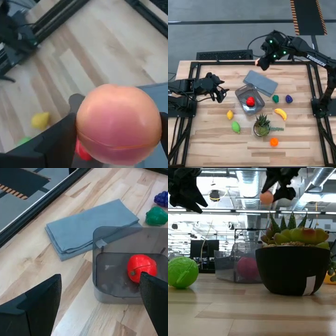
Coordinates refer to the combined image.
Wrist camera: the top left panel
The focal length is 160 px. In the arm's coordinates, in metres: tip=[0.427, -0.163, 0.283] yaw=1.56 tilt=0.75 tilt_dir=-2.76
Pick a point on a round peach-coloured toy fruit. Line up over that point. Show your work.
Round peach-coloured toy fruit: at (118, 131)
Where the gripper would land: (117, 118)
Error right in the image ≈ 0.007 m
Error up in the image ≈ -0.011 m
Image right, in the arm's axes = (cos(yaw), sin(yaw)) = (cos(1.56), sin(1.56)) = (0.011, 1.000)
Image up, in the arm's axes = (-sin(yaw), cos(yaw)) = (-1.000, 0.011)
Move = error right * image right + error up * image up = 0.007 * (0.011, 1.000) + (-0.011) * (-1.000, 0.011) = (0.011, 0.007) m
New position = tip + move = (0.427, -0.163) + (0.011, 0.007) = (0.438, -0.156) m
Length of the move = sqrt(0.011^2 + 0.007^2) = 0.013 m
Already lined up (within 0.02 m)? 0.013 < 0.02, so yes
